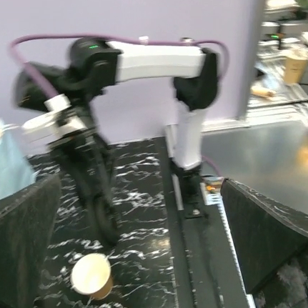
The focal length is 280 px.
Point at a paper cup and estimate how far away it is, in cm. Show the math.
Pixel: (91, 275)
Edges: (71, 276), (111, 276)
Apparent size = 111 − 71 = 40 px
Real size ≈ 9.3 cm
Distance = focal length × real size ÷ apparent size = 280 × 9.3 ÷ 40 = 65.1 cm
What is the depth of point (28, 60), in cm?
86.6
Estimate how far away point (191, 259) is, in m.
0.721
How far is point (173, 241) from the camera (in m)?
0.765
